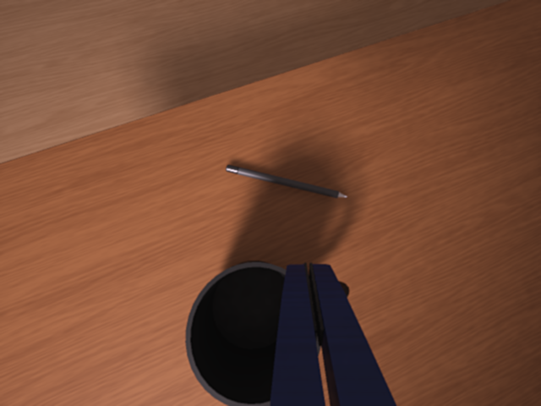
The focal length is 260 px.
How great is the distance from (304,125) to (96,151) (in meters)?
0.233

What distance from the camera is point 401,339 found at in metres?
0.260

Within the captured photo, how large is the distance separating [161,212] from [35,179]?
0.444 feet

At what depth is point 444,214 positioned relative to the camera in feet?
0.957

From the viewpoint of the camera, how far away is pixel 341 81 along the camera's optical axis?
0.318 metres

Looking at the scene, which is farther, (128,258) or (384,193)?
(384,193)

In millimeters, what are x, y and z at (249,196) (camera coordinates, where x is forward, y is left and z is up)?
(279, 23, 7)

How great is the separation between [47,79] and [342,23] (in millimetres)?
1169

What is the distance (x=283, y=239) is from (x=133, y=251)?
15.4 centimetres

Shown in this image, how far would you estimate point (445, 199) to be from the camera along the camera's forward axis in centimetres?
29.6

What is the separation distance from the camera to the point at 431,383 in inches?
9.99

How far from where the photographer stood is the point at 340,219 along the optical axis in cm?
28.2

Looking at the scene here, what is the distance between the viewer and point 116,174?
27.3cm

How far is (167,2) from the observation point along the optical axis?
40.84 inches

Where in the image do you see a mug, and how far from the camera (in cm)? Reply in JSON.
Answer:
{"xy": [237, 332], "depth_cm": 24.7}

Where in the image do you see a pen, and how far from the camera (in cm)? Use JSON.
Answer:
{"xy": [284, 181], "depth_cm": 27.7}

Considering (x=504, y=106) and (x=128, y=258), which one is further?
(x=504, y=106)

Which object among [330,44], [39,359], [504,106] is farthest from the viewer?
[330,44]

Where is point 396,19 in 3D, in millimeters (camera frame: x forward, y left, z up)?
(1107, -547, 796)
